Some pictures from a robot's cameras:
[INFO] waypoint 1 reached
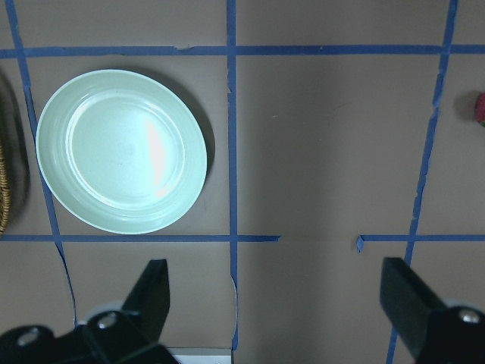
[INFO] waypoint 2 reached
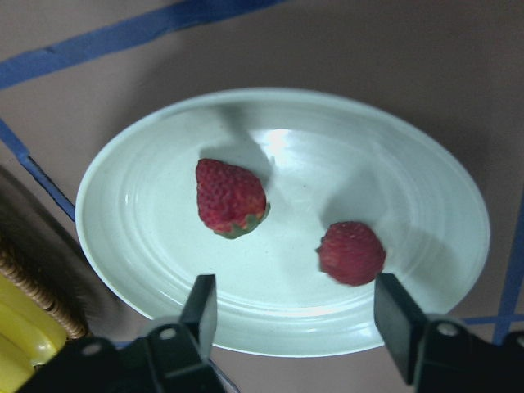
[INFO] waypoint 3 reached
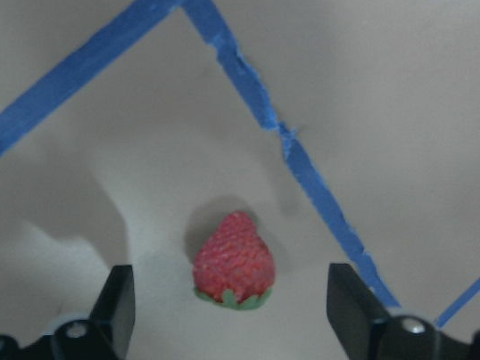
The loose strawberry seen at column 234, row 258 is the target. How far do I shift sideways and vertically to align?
0.000 m right, then 0.013 m up

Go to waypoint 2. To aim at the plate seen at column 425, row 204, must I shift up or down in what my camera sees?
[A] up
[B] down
[A]

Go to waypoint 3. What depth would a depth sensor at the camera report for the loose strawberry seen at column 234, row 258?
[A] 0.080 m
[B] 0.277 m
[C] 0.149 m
[C]

